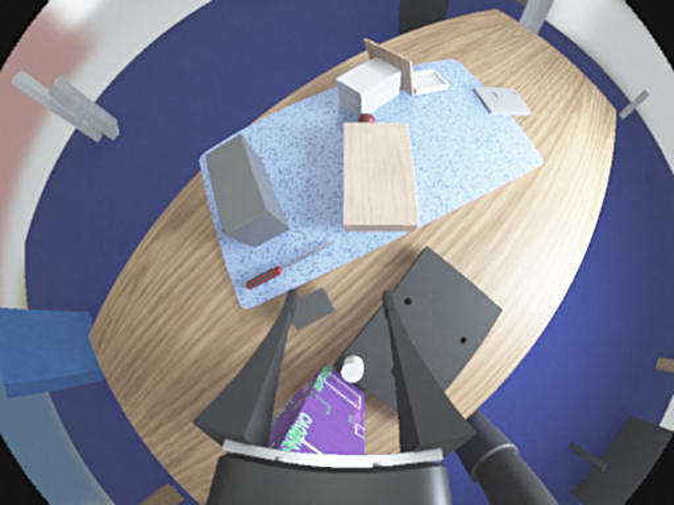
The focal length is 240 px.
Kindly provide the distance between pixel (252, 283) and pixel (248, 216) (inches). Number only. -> 4.0
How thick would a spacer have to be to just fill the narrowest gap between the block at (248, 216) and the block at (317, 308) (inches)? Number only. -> 3.6
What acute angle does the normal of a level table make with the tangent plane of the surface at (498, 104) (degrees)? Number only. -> 89
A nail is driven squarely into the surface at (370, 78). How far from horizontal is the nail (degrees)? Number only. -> 89
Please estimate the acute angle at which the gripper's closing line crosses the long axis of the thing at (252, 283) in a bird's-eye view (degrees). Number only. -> 27
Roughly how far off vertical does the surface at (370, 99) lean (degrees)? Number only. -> 0
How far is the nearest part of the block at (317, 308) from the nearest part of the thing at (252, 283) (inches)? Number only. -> 1.6
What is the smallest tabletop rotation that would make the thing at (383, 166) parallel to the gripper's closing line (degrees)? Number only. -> 90
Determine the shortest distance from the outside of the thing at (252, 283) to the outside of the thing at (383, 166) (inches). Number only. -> 0.7
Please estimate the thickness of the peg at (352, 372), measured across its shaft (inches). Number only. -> 0.9
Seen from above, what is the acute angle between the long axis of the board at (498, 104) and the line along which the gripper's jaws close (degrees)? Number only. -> 15
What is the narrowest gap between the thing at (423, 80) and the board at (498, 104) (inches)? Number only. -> 2.3
